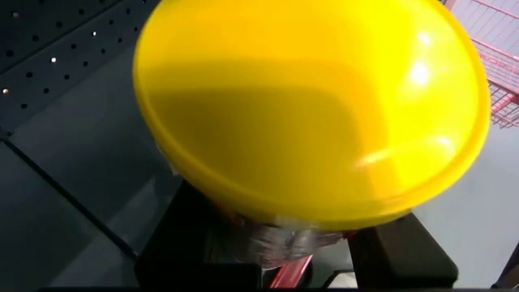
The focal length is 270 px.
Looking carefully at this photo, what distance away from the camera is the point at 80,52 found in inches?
11.39

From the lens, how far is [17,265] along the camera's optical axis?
223mm

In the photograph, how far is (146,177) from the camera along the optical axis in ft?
0.856

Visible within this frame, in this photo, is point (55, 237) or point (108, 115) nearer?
point (55, 237)

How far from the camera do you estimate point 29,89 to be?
0.878 feet

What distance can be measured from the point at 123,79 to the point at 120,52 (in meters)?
0.044

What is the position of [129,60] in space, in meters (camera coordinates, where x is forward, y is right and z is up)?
(0.320, -0.158, 0.109)

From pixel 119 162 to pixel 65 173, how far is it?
0.050m

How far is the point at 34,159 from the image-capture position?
0.867 feet

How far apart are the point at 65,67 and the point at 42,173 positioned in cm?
11.5

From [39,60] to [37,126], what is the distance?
0.068 meters

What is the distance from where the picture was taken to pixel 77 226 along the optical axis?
239 millimetres

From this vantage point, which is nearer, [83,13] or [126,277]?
[126,277]

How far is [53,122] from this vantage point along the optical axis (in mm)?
284

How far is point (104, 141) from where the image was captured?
276 mm

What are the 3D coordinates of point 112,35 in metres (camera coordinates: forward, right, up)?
(0.307, -0.172, 0.135)

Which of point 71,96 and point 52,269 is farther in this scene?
point 71,96

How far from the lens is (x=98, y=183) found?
25.6 cm

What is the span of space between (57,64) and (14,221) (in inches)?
6.27

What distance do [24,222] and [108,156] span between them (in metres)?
0.088

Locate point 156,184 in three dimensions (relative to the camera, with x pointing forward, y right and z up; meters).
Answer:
(0.258, -0.101, -0.033)
